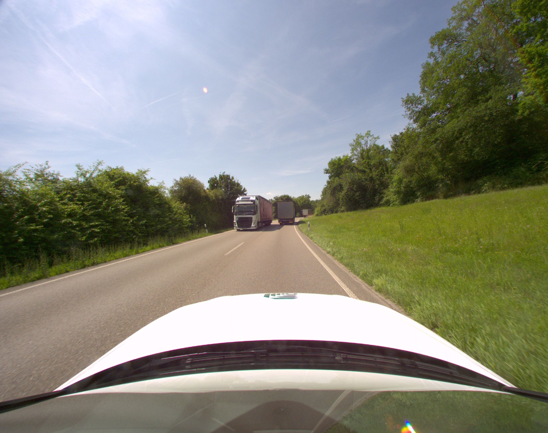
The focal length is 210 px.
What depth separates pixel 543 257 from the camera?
403cm

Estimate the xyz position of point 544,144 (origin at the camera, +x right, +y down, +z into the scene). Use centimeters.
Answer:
(2121, -556, 1631)

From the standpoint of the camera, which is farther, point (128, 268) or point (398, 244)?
point (398, 244)

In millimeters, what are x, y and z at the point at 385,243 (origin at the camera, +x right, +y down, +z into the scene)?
(4557, 1193, 8687)

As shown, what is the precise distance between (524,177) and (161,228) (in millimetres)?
27074

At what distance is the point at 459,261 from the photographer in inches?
209

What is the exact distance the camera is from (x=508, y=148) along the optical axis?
1849cm

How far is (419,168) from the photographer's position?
2470cm

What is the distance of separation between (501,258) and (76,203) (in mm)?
14912

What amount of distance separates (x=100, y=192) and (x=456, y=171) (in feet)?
110

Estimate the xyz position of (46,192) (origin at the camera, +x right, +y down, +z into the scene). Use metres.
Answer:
(-9.10, -0.90, 8.06)

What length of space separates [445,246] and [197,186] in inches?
818

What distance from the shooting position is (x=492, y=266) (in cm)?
461

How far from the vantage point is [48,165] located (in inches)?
366

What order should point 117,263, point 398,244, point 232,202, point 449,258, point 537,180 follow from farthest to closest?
point 232,202, point 537,180, point 398,244, point 117,263, point 449,258

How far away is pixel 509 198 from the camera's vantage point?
37.2 ft

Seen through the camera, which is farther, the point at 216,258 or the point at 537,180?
the point at 537,180

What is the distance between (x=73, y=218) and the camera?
8631 millimetres

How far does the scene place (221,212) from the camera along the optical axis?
28.9 metres

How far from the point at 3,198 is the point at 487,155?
33.6 meters

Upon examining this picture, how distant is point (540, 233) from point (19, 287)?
13.4m

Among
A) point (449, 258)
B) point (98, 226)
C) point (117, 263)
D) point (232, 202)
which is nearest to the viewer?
point (449, 258)

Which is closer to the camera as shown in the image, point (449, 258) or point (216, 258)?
point (449, 258)
